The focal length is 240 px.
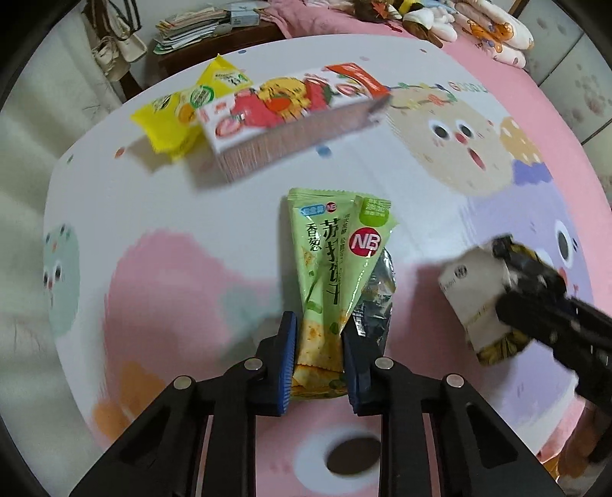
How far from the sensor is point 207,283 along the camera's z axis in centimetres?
14.2

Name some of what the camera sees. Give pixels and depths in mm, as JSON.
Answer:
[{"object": "long strawberry-print box", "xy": [287, 114], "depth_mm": 122}, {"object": "green snack wrapper", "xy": [337, 244], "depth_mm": 126}, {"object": "cartoon bedspread", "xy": [439, 161], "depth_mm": 178}]

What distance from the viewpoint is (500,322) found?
3.85 inches

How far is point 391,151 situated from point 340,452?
0.23 meters

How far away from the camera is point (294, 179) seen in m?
0.16

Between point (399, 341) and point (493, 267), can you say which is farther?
point (399, 341)

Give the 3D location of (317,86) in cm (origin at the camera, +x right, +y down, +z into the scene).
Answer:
(0.1, -11.8, 13.0)

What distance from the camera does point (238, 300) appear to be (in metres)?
0.14

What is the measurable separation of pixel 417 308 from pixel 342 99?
0.489 feet

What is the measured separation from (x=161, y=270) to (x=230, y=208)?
0.07 m

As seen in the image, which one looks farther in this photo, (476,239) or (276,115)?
(476,239)

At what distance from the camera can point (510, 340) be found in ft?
0.31

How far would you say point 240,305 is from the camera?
14.1 centimetres

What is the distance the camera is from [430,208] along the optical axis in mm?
165

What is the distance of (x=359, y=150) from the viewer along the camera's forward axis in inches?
6.77

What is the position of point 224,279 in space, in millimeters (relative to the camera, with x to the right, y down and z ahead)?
(-58, 12, 143)

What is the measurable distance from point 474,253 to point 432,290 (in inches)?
1.69
